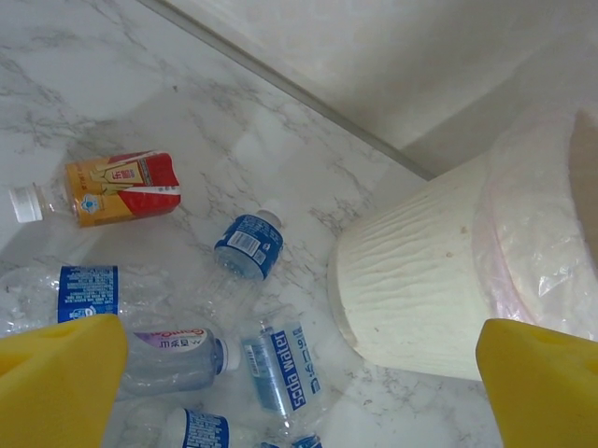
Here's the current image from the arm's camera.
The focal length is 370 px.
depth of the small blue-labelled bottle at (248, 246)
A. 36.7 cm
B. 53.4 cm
A. 36.7 cm
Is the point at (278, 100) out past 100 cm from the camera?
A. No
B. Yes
A. No
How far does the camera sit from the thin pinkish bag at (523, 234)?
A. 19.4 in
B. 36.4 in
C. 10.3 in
C. 10.3 in
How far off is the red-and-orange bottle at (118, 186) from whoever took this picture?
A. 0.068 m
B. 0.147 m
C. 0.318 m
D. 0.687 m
C. 0.318 m
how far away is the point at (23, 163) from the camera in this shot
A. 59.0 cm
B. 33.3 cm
B. 33.3 cm
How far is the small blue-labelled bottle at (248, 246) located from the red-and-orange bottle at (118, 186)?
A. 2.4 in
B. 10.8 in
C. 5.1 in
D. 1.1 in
C. 5.1 in
